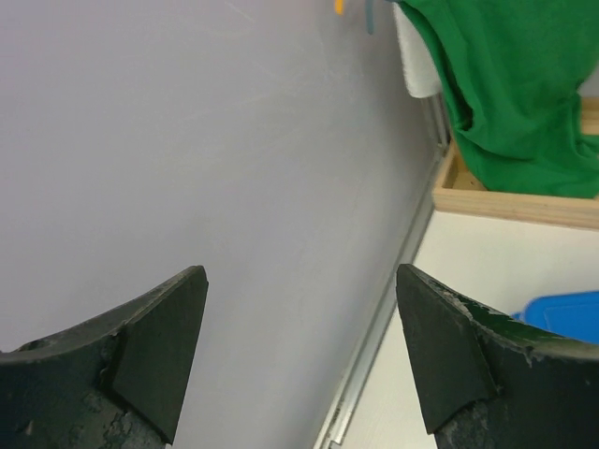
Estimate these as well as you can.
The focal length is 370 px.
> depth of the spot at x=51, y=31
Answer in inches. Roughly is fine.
~9 in
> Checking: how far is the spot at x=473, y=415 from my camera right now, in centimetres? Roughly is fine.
~8 cm
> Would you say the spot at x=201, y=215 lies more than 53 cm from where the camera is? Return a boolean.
False
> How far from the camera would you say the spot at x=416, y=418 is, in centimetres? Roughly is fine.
~49 cm
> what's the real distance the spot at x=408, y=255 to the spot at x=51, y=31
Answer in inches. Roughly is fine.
~23 in
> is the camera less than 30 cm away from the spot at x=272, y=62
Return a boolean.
False
